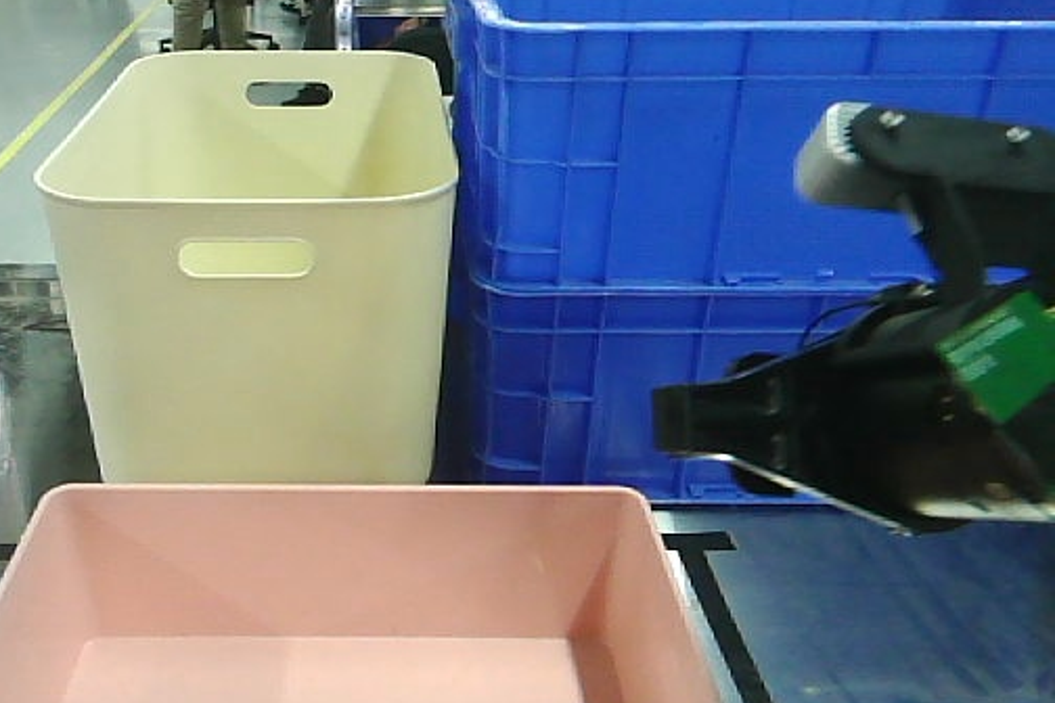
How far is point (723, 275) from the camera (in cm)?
62.7
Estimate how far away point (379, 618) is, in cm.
58.5
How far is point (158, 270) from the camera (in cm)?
59.3
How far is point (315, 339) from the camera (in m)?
0.621
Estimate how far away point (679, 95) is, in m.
0.582
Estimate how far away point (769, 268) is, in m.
0.631
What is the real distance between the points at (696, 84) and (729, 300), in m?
0.137
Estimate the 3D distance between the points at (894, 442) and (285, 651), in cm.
38.1
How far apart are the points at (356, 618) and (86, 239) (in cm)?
26.5
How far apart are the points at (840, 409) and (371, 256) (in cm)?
32.6
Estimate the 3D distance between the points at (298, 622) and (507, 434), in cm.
19.0
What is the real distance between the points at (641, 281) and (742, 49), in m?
0.144
